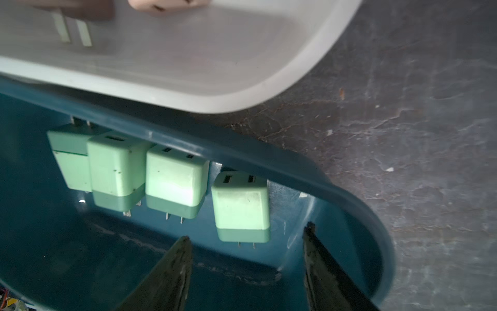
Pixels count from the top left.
In this picture, the dark teal rounded plastic tub located at (x=80, y=254) is left of the gripper or right?
=> Left
Need to align with the white storage box located at (x=189, y=46): what's my horizontal and vertical correction? [millimeters] No need to be exact.
=> Left by 38 mm; up by 95 mm
Compute the left/right, up/down and forward/back components of the move to the mint green plug located at (x=240, y=197), in the hand frame. [millimeters] No need to be exact.
=> Left by 4 mm; up by 7 mm; forward by 33 mm
